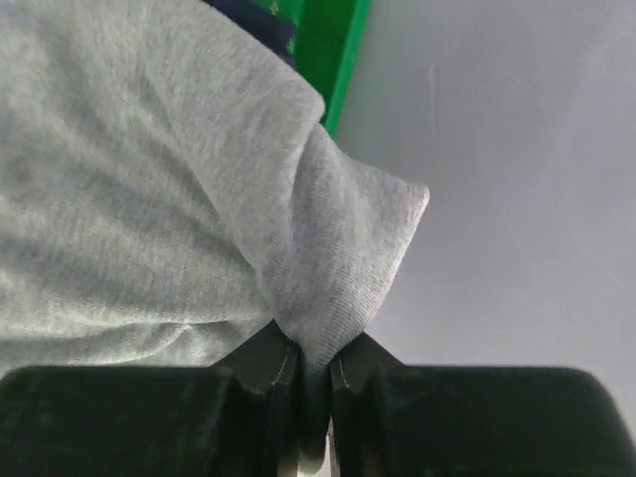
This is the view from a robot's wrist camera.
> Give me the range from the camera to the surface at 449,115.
217 mm
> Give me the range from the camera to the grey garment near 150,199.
172 mm
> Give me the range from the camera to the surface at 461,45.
202 mm
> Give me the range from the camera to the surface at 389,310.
299 mm
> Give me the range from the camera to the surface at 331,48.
267 mm
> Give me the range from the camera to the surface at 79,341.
167 mm
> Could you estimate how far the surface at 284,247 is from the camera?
107 mm
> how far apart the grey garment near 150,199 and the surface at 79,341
69 mm
